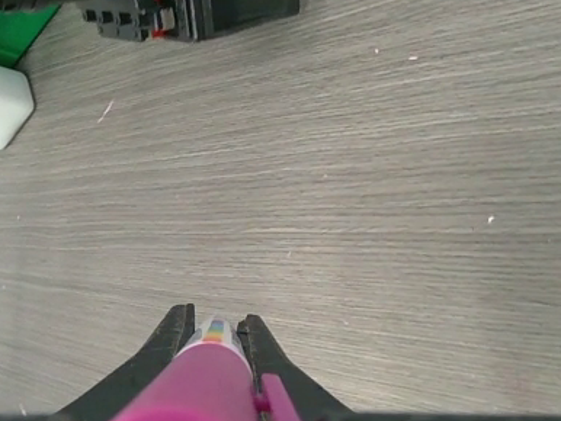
Operator: Length of the straight line joining the spot at pixel (x=247, y=60) and the spot at pixel (x=260, y=298)?
A: 149 mm B: 622 mm C: 305 mm D: 1270 mm
Robot: A
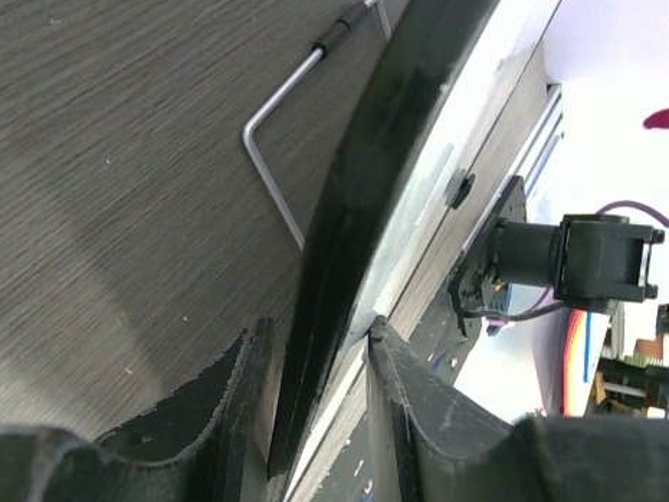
Operator: Length of the straight line joining the spot at pixel (x=340, y=311) and the spot at pixel (x=350, y=242)?
Robot: 13 mm.
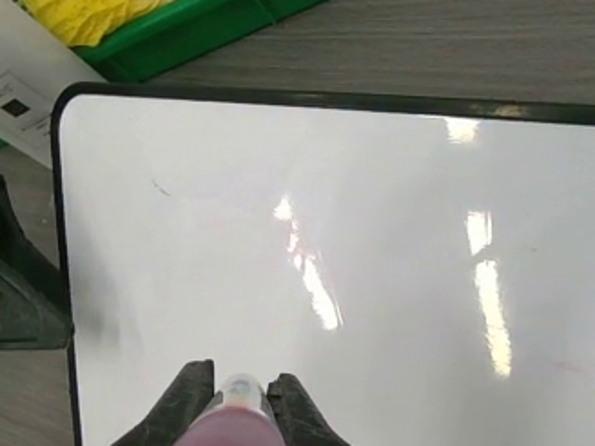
Operator: Length of the straight line joining the spot at pixel (x=586, y=338) and the spot at pixel (x=490, y=6)?
A: 539 mm B: 297 mm
Robot: B
